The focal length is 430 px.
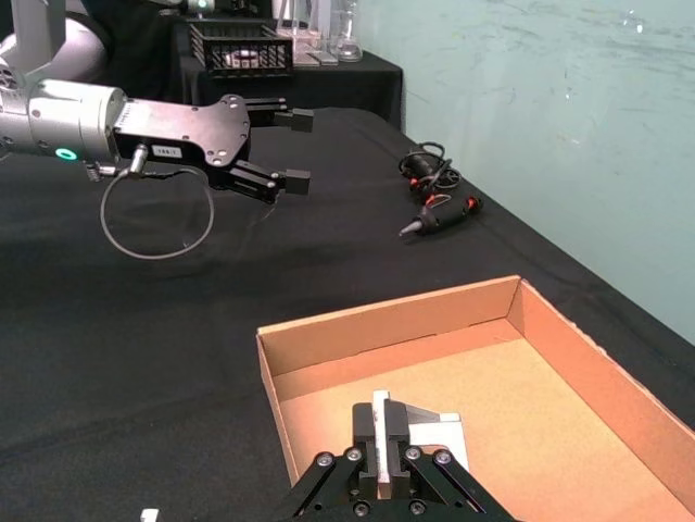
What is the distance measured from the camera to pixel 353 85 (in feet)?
3.93

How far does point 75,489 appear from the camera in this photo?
0.22 m

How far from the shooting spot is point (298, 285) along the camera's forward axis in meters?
0.37

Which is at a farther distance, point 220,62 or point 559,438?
point 220,62

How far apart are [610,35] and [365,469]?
29.82 inches

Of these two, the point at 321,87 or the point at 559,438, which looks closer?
the point at 559,438

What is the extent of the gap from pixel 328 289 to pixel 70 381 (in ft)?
0.64

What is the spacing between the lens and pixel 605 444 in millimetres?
257

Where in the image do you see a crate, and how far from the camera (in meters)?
(241,46), 1.019 meters

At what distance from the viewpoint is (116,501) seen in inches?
8.47

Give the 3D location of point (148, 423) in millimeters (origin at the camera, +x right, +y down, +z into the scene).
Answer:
(-118, 96, 252)

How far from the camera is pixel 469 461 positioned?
0.24 m

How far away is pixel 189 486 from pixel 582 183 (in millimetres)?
742

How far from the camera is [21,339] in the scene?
0.30 m

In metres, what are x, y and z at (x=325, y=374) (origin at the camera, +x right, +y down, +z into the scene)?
(-0.014, 0.075, 0.286)

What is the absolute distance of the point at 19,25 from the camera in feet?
0.83

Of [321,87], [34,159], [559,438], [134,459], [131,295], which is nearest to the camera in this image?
[134,459]

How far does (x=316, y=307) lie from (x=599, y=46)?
2.089ft
